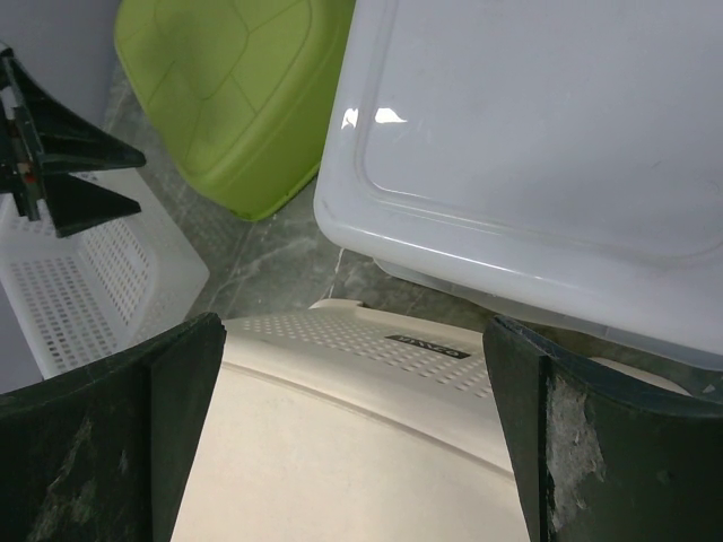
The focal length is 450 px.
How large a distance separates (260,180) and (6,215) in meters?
0.424

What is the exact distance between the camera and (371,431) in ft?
0.682

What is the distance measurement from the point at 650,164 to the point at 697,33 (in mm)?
57

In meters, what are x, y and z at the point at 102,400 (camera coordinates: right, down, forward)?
(-0.047, 0.023, 0.078)

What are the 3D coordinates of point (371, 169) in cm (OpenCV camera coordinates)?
(0.1, -5.9, 26.8)

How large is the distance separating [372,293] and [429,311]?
0.062 meters

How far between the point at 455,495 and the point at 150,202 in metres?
0.545

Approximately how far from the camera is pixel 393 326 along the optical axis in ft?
1.156

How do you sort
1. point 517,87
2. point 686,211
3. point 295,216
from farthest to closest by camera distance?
point 295,216
point 517,87
point 686,211

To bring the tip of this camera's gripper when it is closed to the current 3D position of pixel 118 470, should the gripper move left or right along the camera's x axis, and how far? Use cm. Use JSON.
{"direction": "left", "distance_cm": 4.5}

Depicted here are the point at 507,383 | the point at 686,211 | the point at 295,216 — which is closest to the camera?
the point at 507,383

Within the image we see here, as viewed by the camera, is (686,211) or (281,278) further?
(281,278)

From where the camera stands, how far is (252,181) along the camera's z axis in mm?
449

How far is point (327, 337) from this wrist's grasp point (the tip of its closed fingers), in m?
0.147

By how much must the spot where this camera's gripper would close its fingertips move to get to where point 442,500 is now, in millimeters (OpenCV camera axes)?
(34, 83, 39)

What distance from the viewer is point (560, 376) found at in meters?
0.095

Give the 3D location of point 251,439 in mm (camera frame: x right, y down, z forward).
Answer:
(-66, 96, 247)

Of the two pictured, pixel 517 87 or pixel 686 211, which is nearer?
pixel 686 211

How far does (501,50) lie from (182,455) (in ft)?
0.759

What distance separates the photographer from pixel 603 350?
12.93 inches

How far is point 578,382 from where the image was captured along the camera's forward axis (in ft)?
0.289

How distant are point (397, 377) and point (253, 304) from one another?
0.328 m

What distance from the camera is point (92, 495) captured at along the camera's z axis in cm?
7.5

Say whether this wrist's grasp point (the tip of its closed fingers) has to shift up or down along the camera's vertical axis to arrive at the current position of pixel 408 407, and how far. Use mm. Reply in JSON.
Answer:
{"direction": "down", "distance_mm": 46}

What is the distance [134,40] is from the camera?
520mm

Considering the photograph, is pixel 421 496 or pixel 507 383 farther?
pixel 421 496

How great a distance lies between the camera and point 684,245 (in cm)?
18.7
